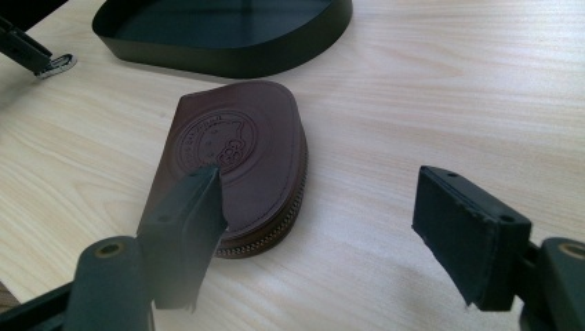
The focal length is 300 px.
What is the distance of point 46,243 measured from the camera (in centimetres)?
19.8

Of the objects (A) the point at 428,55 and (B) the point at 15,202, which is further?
(B) the point at 15,202

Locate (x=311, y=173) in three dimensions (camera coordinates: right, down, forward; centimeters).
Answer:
(1.1, 0.5, 17.7)

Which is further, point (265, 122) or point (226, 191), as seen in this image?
point (265, 122)

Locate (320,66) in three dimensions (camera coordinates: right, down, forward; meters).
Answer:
(0.022, -0.075, 0.229)

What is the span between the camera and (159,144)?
226 mm

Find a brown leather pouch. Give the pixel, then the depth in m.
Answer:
(236, 153), 0.163 m

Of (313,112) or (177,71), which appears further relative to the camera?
(177,71)

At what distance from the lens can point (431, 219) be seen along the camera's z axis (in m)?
0.09

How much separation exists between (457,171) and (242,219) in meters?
0.11

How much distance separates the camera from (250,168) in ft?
0.51

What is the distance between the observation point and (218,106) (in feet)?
0.62

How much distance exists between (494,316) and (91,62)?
16.25 inches

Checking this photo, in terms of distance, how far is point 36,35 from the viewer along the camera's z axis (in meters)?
0.43

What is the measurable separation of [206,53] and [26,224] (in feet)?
0.59

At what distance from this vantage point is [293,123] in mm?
168

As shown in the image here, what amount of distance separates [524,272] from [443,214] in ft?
0.07

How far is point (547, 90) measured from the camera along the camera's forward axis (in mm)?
168
